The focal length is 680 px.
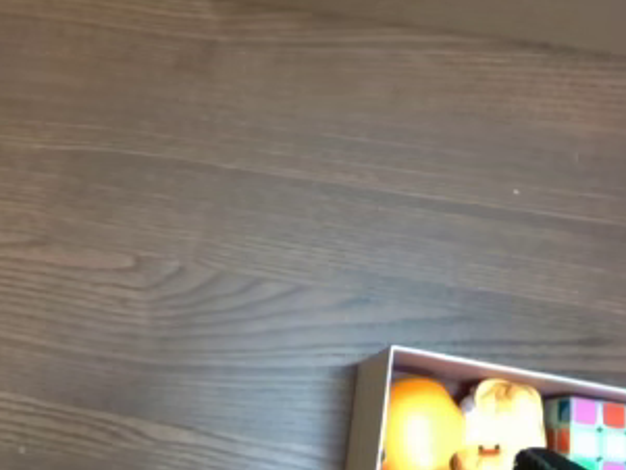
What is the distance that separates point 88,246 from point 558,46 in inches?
17.65

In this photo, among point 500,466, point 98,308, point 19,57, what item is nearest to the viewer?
point 500,466

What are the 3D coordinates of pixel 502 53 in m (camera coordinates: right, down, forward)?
(0.163, -0.162, 0.640)

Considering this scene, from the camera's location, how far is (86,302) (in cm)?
50.9

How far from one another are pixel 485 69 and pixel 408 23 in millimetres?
78

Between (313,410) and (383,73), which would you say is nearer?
(313,410)

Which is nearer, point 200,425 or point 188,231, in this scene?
point 200,425

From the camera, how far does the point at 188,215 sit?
0.545 m

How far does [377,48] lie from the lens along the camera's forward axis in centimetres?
62.2

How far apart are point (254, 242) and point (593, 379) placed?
0.904ft

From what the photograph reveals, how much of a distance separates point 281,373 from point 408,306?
0.113 metres

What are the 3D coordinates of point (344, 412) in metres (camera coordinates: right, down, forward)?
(0.021, 0.133, 0.518)

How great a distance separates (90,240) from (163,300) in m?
0.078

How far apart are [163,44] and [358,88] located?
17.7 centimetres

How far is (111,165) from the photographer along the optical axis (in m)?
0.547

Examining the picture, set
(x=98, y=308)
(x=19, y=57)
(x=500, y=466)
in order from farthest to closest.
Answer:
(x=19, y=57) > (x=98, y=308) > (x=500, y=466)

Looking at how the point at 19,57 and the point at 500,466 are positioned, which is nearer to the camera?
the point at 500,466

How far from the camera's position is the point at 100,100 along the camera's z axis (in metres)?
0.563

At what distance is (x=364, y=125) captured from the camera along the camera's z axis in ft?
1.954

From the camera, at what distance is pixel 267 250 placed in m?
0.547

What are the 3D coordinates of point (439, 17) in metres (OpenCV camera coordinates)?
(0.106, -0.189, 0.617)

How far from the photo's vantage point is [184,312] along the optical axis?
0.520 meters

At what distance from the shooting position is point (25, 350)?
0.490 meters
